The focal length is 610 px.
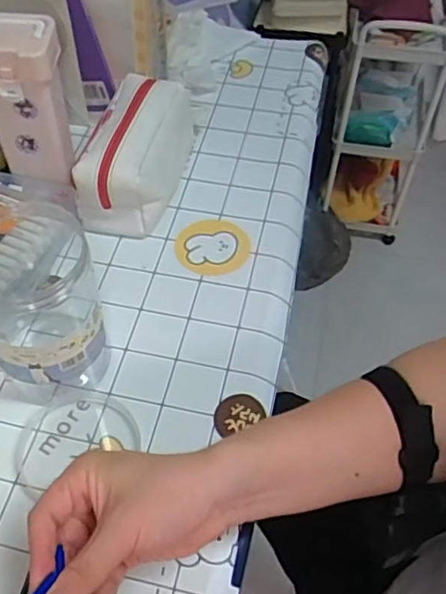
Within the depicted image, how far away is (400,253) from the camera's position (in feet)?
5.811

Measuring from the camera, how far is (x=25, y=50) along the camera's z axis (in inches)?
22.50

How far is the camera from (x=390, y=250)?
1764mm

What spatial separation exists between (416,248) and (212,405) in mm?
1401

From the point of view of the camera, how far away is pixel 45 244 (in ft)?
1.949

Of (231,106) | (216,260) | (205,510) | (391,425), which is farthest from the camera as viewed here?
(231,106)

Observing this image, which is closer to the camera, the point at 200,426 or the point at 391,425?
the point at 391,425

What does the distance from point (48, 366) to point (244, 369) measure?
182 mm

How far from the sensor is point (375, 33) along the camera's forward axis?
1352mm

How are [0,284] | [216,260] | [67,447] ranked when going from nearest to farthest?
[67,447], [0,284], [216,260]

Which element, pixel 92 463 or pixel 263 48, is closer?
pixel 92 463

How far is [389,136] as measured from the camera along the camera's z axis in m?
1.536

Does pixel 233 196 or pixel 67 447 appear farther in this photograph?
pixel 233 196

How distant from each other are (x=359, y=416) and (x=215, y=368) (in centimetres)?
17.6

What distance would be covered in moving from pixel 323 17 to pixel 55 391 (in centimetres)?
114.7

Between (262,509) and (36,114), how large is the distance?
457 millimetres

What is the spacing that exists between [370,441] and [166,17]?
1.883 ft

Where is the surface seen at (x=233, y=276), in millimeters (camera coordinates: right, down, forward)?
(11, -21, 636)

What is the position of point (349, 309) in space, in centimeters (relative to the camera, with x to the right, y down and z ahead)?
(34.8, 3.6, 169.9)

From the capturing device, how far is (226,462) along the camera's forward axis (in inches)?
15.27

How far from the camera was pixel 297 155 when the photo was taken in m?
0.778

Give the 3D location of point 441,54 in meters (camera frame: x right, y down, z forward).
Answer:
(0.475, -0.527, 1.383)

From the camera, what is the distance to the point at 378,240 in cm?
176.2
